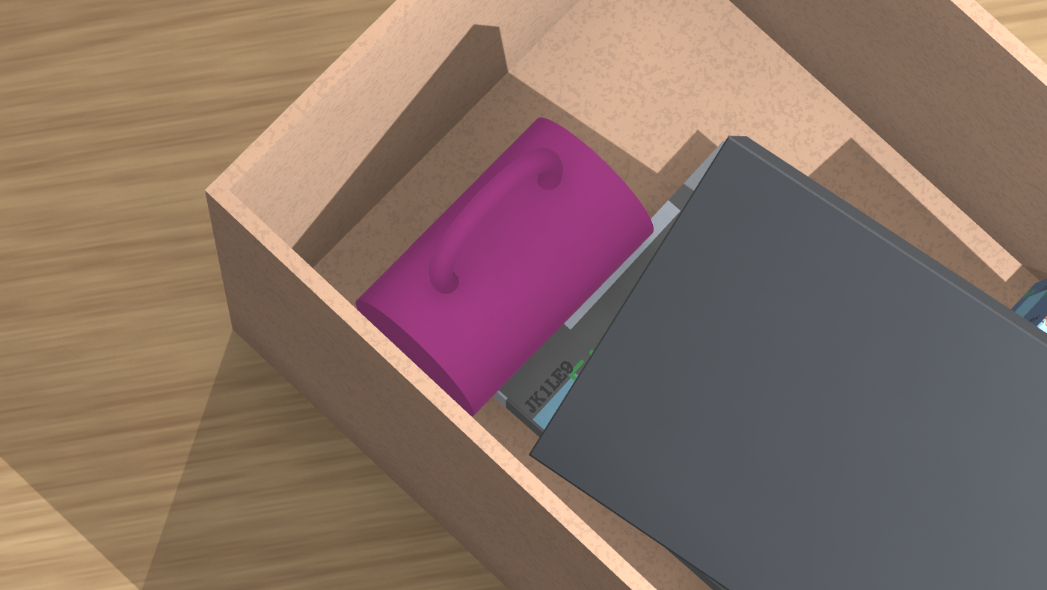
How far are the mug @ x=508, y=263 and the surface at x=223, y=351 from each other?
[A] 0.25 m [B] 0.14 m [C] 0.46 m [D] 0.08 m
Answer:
[B] 0.14 m
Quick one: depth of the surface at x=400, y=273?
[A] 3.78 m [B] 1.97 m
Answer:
[B] 1.97 m
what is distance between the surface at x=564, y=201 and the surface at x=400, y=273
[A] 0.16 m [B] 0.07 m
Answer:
[B] 0.07 m
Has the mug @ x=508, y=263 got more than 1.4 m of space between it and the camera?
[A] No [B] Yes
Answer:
[B] Yes
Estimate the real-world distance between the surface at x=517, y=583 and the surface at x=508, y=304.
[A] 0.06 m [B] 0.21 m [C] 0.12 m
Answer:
[C] 0.12 m
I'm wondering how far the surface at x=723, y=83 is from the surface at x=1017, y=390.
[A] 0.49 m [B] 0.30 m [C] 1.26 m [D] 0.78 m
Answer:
[B] 0.30 m
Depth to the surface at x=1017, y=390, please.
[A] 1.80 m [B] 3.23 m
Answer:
[A] 1.80 m
